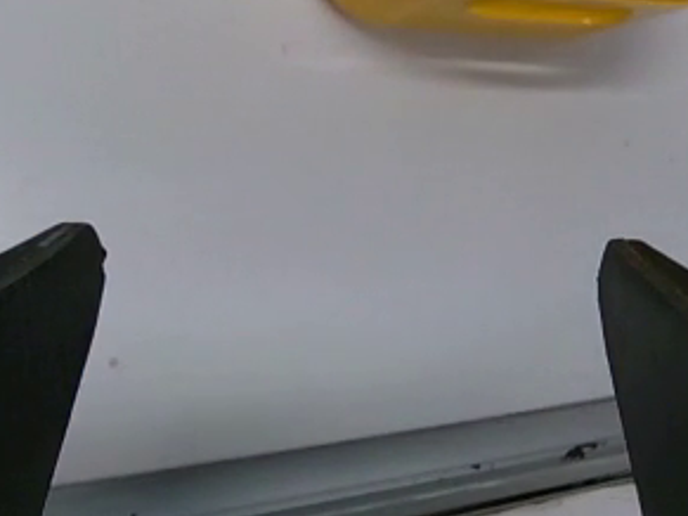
Need depth of the surface at x=232, y=415 from the camera. Report lengths in m. Answer in JSON.

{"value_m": 0.415}

Could you estimate how far the surface at x=1, y=514 is from the camera (m)? Answer in JSON.

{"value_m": 0.120}

What's the distance to the surface at x=573, y=57 from the camera position (m)? Answer in JSON.

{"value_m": 0.512}

What is the true 3D distance from the surface at x=60, y=396 to the surface at x=1, y=514 (m)? Answer in JSON.

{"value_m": 0.023}

How far away does the surface at x=235, y=240 sit from the point where this was shot (m)? Answer in JSON.

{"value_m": 0.422}

I want to know how far the surface at x=31, y=372 is from the camera. Report lengths in m. Answer in JSON.

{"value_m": 0.127}

Find the depth of the surface at x=329, y=131. Report lengths in m. Answer in JSON.

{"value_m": 0.446}

